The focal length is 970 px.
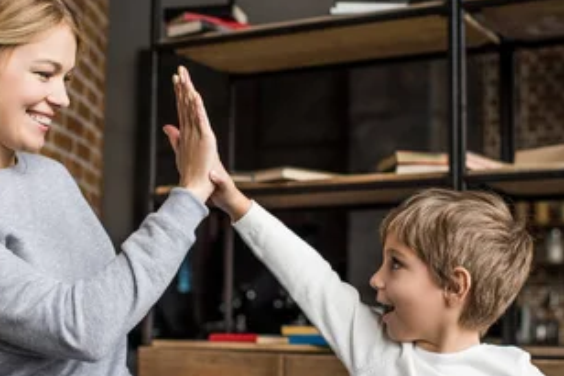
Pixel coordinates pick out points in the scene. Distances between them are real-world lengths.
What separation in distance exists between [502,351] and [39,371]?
0.69 metres

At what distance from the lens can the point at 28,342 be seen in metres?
1.14

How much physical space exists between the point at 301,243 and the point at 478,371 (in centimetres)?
35

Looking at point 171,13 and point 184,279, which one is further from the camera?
point 184,279

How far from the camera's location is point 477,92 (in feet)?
21.7

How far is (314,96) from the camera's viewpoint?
6.72 metres

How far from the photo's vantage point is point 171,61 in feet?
19.3

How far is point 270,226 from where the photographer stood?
158 centimetres

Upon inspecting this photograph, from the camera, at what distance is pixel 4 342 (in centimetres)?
121

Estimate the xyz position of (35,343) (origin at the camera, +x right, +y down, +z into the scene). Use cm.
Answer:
(-29, 18, 114)

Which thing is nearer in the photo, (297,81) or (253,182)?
(253,182)

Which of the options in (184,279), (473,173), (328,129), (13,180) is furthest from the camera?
(328,129)

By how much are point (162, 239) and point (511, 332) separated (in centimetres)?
149

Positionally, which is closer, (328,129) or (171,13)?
(171,13)

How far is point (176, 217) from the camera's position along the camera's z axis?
1231mm

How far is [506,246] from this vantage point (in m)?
1.52

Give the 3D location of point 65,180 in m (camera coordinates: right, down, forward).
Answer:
(-0.33, -0.01, 1.50)

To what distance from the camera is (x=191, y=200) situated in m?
1.27

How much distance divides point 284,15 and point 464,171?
4380mm

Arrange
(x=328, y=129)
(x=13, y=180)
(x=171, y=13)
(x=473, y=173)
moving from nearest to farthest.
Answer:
(x=13, y=180) → (x=473, y=173) → (x=171, y=13) → (x=328, y=129)

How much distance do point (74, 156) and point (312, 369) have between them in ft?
5.78

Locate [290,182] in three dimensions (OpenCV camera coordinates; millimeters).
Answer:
(22, -14, 2586)

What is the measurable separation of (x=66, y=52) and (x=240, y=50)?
4.85 feet
